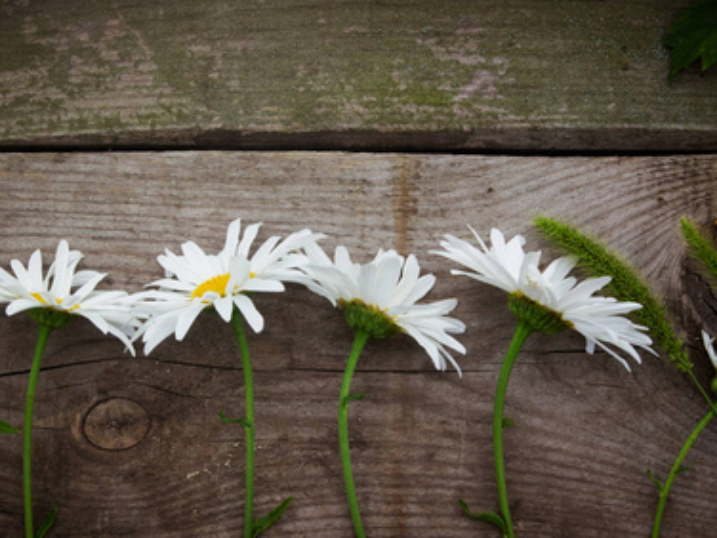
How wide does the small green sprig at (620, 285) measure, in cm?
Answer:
I'd put it at 1.1 centimetres.
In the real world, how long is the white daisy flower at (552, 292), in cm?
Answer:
Roughly 7.2 centimetres.
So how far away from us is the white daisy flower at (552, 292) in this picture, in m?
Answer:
I'd estimate 0.266 metres.
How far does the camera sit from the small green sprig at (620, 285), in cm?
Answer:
28.4 centimetres from the camera.
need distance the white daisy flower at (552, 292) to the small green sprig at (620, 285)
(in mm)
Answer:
My estimate is 33 millimetres.
